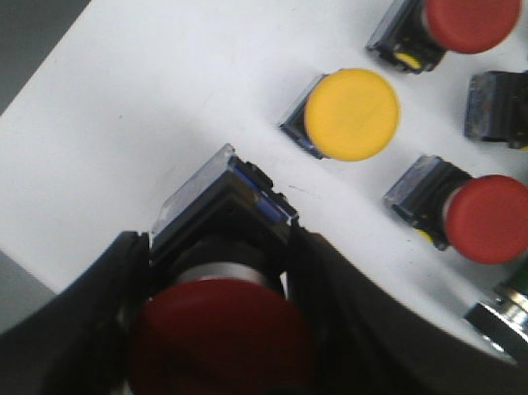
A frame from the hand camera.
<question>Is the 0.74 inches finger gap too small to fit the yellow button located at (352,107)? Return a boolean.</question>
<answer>true</answer>
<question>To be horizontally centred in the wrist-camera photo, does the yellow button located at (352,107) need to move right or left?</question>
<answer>left</answer>
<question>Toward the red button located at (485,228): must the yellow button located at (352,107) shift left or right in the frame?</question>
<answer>right</answer>
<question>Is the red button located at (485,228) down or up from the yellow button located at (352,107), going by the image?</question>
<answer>down</answer>
